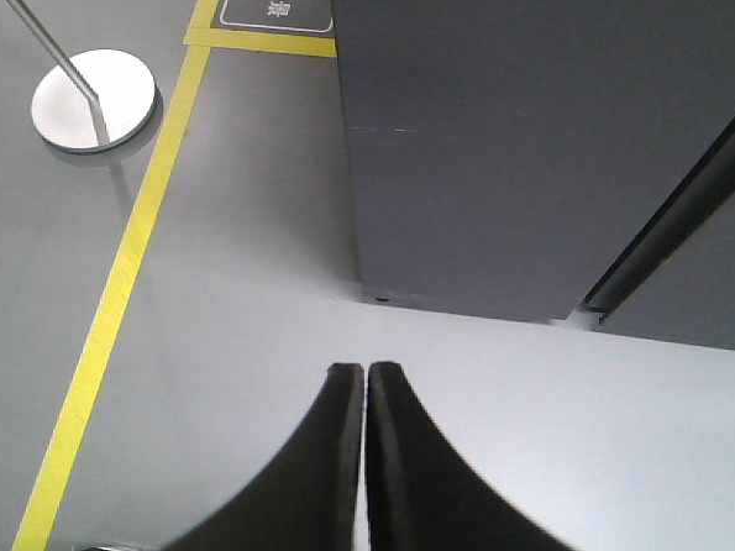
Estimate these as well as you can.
[request] Tell me if pixel (42, 497) is farther away than pixel (597, 221). Yes or no?
[reply] yes
[request] Under 2000 mm from the camera, pixel (556, 377)? Yes or no?
[reply] yes
[request] Checking: how far is pixel (649, 192) from my camera right now? Give it in mm. Number only.
[reply] 690
[request] How much distance lies between pixel (556, 377) and pixel (450, 425), point to point? Give it in mm. Number only.
[reply] 206
[request] Along the viewing direction, how far away is pixel (320, 318)? Give it in mm. Number only.
[reply] 1157
[request] What distance separates pixel (125, 450) from the camera? Give it in mm. Number only.
[reply] 1090
